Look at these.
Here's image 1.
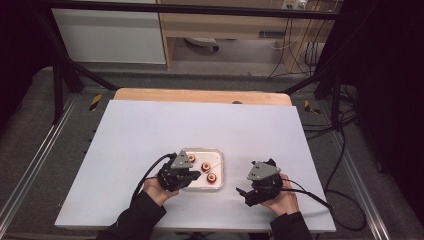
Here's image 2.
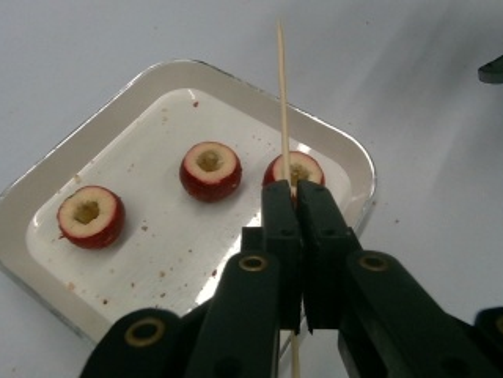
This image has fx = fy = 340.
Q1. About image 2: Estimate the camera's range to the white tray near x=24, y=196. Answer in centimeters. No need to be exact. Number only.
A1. 17

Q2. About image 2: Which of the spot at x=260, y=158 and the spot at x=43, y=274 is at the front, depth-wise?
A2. spot at x=43, y=274

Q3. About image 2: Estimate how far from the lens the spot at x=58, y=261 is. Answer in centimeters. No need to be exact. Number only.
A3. 17

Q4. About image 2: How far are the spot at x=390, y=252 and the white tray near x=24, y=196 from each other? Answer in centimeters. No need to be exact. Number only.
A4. 19

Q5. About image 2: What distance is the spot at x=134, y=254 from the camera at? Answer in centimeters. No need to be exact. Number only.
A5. 17

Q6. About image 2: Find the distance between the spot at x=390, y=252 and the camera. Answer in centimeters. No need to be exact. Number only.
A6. 17

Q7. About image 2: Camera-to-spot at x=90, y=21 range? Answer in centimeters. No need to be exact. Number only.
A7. 26

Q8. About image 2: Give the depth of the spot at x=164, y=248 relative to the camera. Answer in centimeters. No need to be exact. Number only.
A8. 17

